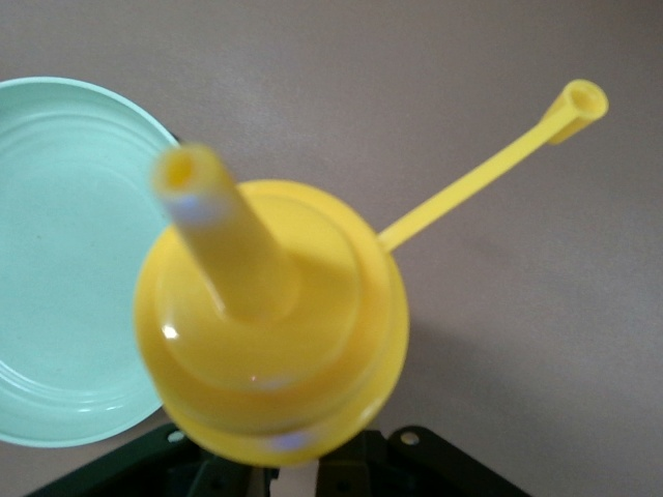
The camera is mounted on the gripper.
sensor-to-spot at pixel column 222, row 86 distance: 23.1 cm
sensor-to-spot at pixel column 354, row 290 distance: 7.8 cm
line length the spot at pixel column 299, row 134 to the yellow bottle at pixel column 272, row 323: 17.4 cm
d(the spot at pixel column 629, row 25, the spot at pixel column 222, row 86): 22.5 cm
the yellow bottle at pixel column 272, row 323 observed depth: 7.3 cm
